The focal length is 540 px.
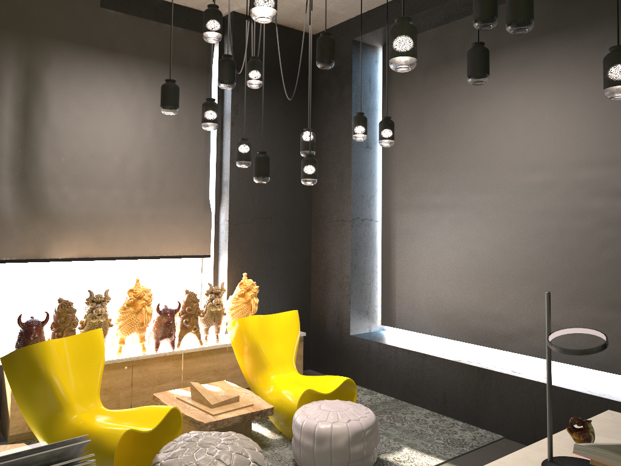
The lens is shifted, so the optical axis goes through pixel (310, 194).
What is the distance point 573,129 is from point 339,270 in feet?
8.94

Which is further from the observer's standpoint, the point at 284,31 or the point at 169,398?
the point at 284,31

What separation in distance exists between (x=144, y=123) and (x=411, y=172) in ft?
9.13

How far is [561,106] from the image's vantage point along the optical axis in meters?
4.44

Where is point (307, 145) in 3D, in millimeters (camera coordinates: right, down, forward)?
(-22, -394, 4330)

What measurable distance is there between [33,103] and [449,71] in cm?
389

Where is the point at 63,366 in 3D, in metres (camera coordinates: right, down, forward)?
(-1.62, 1.13, 3.52)

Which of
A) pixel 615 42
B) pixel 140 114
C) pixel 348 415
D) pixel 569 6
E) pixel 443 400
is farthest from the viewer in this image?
pixel 140 114

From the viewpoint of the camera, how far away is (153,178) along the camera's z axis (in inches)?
211

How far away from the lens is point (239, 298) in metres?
5.15

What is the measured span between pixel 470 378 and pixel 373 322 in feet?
5.09

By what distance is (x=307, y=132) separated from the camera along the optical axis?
4342mm

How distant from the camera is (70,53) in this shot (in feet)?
16.1

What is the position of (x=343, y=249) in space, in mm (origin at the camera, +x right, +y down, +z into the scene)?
(359, 597, 5830)

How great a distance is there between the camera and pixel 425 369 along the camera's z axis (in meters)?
4.87

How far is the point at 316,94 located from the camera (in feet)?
20.8

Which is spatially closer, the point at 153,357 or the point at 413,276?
the point at 153,357

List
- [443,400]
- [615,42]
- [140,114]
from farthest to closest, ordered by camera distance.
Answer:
[140,114] > [443,400] > [615,42]

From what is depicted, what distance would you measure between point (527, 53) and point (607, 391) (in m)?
2.79

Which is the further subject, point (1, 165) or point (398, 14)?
point (398, 14)

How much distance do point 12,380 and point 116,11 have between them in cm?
345

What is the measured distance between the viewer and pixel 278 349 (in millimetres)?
4612

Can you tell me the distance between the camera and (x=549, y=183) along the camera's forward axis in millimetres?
4480
